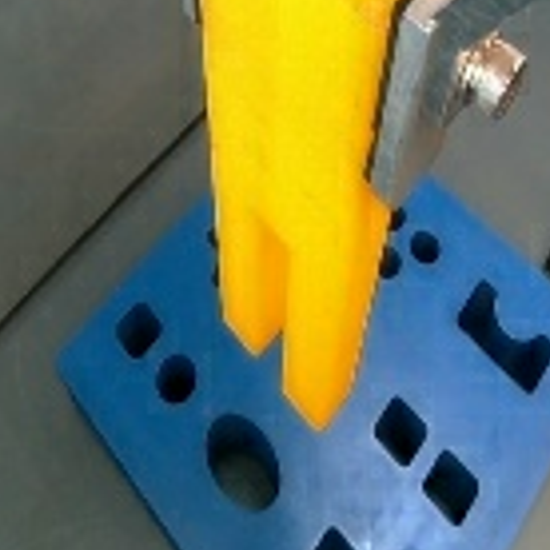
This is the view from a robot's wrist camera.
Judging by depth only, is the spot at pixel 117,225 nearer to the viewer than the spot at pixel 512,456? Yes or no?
no
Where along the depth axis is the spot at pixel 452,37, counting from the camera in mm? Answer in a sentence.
The z-distance from the camera to the spot at pixel 452,37 is 106 millimeters.
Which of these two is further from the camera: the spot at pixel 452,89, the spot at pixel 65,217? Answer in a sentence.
When the spot at pixel 452,89 and the spot at pixel 65,217 are compared by camera distance, the farther is the spot at pixel 65,217.
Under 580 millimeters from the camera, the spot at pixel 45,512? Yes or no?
yes
